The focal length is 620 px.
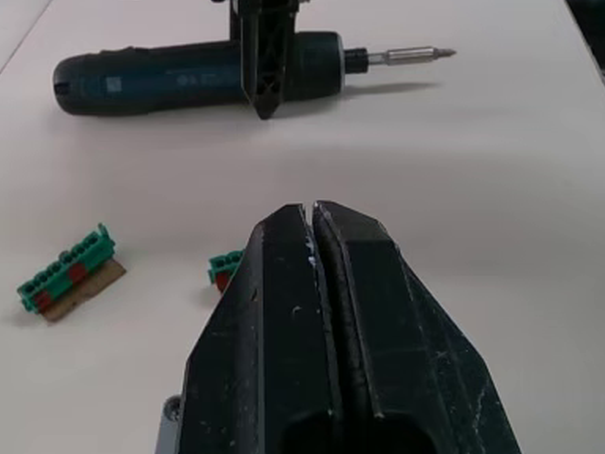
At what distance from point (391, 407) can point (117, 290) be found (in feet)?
0.78

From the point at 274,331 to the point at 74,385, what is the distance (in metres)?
0.21

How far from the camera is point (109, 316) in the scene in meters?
0.27

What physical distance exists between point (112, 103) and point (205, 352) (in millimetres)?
307

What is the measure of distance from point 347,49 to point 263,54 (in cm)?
8.0

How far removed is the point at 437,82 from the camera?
36.3cm

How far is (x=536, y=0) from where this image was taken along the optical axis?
41.3cm

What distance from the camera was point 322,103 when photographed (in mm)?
358

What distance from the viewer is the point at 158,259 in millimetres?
290

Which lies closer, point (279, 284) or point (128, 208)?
point (279, 284)

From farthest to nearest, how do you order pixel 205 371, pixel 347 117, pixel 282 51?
pixel 347 117, pixel 282 51, pixel 205 371

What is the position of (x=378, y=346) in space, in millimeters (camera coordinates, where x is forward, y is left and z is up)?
(65, -8, -12)

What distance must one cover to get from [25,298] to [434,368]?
0.24m

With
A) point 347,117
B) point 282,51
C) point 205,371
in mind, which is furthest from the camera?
point 347,117

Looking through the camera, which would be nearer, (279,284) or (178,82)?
(279,284)

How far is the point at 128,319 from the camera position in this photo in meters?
0.27

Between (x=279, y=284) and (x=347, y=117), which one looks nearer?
(x=279, y=284)

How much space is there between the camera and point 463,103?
35.0 centimetres

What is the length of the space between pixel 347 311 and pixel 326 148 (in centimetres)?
26.9

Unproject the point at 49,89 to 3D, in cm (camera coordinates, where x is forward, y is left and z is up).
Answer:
(38.8, 16.7, 9.1)

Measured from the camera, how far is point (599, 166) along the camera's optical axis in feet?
1.02

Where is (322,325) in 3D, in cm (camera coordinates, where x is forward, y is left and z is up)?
(6.7, -0.2, -1.0)

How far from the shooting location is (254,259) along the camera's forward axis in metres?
0.08
